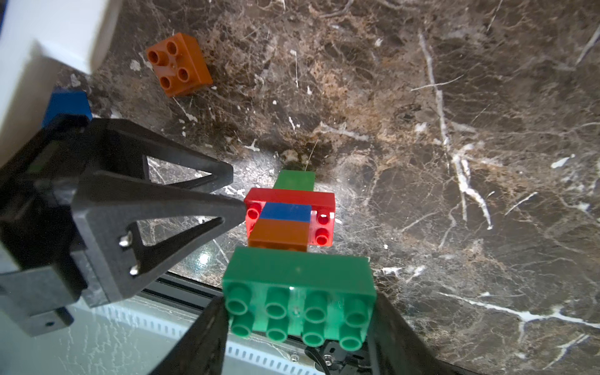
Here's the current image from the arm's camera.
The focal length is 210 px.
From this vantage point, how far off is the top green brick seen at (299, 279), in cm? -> Roughly 8.8 centimeters from the viewpoint.
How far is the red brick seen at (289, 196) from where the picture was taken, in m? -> 0.149 meters from the camera.
